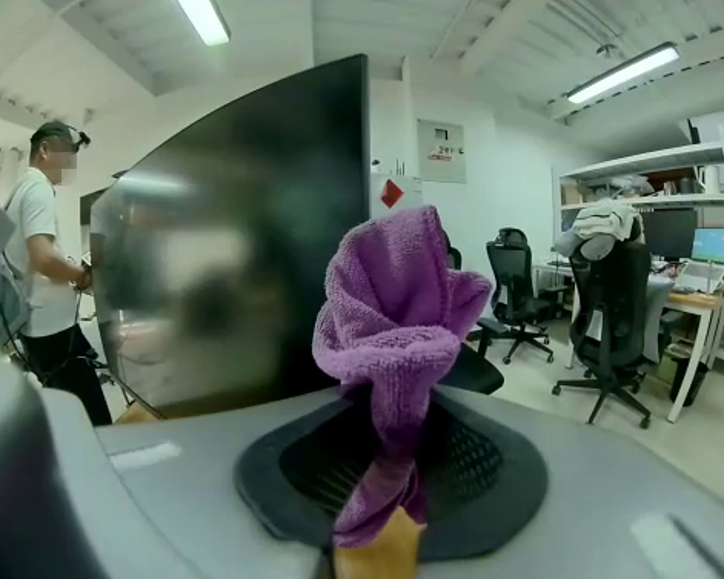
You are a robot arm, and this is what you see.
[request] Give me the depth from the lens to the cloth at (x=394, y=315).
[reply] 104 mm
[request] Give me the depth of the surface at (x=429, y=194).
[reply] 1765 mm
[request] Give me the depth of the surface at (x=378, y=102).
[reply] 1750 mm
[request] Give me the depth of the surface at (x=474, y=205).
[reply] 1823 mm
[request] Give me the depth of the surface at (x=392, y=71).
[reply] 1698 mm
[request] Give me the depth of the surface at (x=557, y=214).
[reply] 2025 mm
